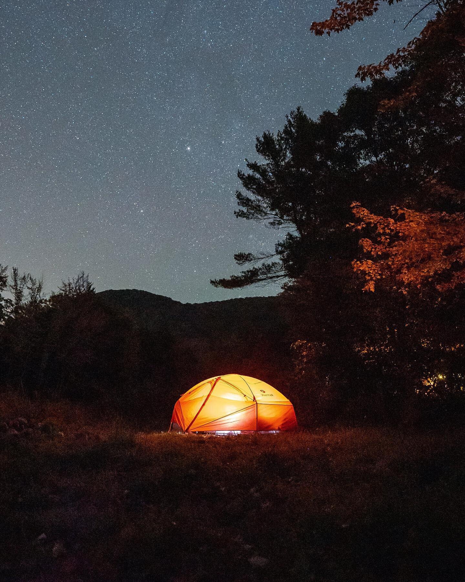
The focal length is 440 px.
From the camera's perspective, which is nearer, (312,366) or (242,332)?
(312,366)

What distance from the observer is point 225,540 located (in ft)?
15.1

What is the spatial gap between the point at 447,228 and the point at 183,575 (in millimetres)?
8247

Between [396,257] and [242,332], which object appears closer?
[396,257]

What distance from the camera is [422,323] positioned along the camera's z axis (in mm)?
11273

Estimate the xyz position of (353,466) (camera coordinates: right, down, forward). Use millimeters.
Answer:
(1854, 2693, 6738)

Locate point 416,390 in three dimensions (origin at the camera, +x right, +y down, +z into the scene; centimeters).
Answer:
(490, 264, 1166)

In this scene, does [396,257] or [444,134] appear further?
[444,134]

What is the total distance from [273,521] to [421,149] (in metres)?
14.5

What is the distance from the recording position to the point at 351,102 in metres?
19.2

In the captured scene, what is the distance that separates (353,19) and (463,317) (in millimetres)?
7026

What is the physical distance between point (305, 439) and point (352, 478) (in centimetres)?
320

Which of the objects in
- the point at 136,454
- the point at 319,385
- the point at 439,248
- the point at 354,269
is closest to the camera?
the point at 136,454

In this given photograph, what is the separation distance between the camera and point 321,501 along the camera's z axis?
5406 millimetres

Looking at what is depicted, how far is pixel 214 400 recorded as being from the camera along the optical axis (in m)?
11.7

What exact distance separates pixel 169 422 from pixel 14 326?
765 cm

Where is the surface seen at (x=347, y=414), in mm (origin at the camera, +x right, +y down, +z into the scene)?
(3432, 3683, 13102)

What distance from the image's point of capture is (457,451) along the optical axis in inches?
277

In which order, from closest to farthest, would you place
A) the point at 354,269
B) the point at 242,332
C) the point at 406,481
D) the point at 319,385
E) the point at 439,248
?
1. the point at 406,481
2. the point at 439,248
3. the point at 354,269
4. the point at 319,385
5. the point at 242,332

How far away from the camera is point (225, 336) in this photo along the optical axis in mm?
43969

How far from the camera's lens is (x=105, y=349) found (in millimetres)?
19578

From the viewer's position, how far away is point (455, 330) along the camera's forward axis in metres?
10.6

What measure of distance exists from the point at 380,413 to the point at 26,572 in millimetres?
10223
